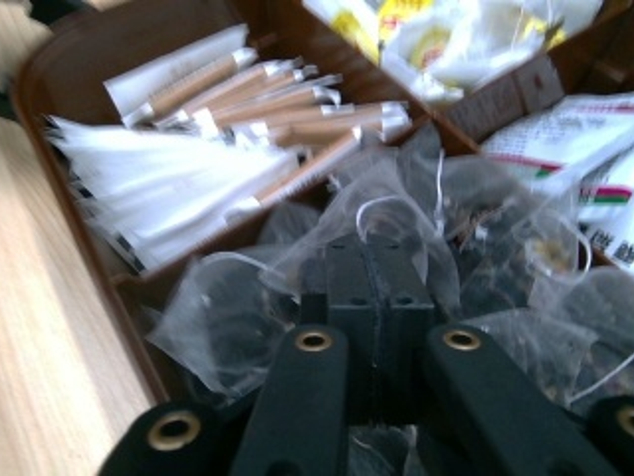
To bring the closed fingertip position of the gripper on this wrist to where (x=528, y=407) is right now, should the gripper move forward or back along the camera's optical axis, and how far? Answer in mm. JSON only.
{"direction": "back", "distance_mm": 58}

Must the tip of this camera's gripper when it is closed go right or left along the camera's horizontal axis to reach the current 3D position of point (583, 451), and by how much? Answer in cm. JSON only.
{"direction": "right", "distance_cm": 1.9}

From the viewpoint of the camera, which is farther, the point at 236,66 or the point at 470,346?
the point at 236,66

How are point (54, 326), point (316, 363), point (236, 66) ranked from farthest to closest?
point (236, 66), point (54, 326), point (316, 363)

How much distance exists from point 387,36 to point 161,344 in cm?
16.5

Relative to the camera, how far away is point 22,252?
19.7 centimetres

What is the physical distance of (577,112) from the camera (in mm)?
184

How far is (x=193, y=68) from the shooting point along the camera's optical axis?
197 millimetres

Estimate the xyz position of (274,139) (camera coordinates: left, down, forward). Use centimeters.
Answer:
(1.5, -3.5, 15.5)

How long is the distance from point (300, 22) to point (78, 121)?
0.363 ft

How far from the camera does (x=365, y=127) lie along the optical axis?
15.5 cm

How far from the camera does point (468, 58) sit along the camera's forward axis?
0.616 ft

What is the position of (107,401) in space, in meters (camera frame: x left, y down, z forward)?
(0.078, 0.061, 0.162)

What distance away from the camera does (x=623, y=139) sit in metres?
0.15

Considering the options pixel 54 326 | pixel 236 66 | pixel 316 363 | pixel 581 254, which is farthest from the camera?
pixel 236 66

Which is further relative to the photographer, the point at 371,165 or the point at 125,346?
the point at 371,165

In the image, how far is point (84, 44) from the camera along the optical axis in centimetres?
18.1

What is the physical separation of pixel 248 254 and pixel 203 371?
1.50 inches

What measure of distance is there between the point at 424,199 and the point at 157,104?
128 millimetres

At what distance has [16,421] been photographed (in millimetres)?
160

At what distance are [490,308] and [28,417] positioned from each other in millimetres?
168

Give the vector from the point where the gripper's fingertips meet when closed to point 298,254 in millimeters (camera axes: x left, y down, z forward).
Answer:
(16, -2, 8)

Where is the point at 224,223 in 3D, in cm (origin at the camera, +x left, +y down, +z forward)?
(3.0, -0.5, 14.1)

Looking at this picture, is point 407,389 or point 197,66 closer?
point 407,389

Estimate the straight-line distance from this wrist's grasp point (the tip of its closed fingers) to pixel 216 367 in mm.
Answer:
46

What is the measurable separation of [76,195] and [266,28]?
140 millimetres

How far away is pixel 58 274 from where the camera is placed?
0.627 ft
